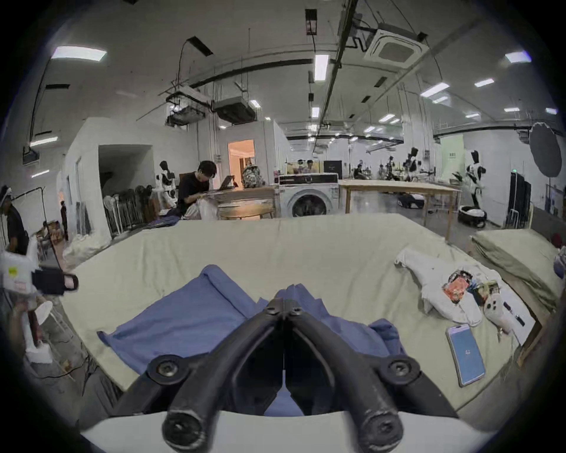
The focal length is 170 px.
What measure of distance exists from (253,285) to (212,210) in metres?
1.610

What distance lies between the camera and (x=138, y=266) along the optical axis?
0.547 m

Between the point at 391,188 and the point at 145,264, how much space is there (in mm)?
2016

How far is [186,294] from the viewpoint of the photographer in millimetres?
420

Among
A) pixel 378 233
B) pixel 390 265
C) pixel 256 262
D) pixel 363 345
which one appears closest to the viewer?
pixel 363 345

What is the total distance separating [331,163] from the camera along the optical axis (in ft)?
24.827

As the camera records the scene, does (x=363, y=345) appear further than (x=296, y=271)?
No

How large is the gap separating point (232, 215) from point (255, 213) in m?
0.280

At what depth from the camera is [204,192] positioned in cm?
190.9

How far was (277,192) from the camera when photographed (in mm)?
1684

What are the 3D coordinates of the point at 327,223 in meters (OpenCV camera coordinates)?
(0.260, -0.019, 0.953)

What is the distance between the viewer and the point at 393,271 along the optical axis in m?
0.442

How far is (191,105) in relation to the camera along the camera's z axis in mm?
4270

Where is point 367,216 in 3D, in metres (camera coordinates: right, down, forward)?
(0.573, -0.072, 1.045)

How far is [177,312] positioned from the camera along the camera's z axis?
351 mm

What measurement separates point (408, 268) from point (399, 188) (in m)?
1.387

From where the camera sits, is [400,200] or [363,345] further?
[400,200]

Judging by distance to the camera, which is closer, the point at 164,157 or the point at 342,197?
the point at 342,197

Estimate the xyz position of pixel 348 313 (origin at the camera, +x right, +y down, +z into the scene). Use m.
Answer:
(0.150, 0.201, 0.334)

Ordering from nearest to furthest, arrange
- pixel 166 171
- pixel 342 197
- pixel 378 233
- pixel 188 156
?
pixel 378 233 < pixel 342 197 < pixel 166 171 < pixel 188 156

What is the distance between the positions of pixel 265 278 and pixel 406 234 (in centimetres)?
71.1

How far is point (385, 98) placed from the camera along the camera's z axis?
493.7 cm

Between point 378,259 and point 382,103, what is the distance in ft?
27.722
